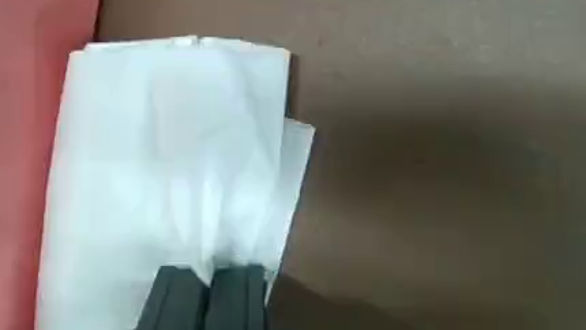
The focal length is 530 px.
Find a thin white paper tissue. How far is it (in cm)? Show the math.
Location: (180, 157)
Edges: (46, 195), (291, 219)
Size in the image = sqrt((291 - 46)**2 + (219 - 195)**2) = 246 px
True size ~ 8.3 cm
Depth = focal length * true size / size in the image = 530 * 8.3 / 246 = 17.9 cm
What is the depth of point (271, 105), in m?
0.162
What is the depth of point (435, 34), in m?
0.148
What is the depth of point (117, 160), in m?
0.171
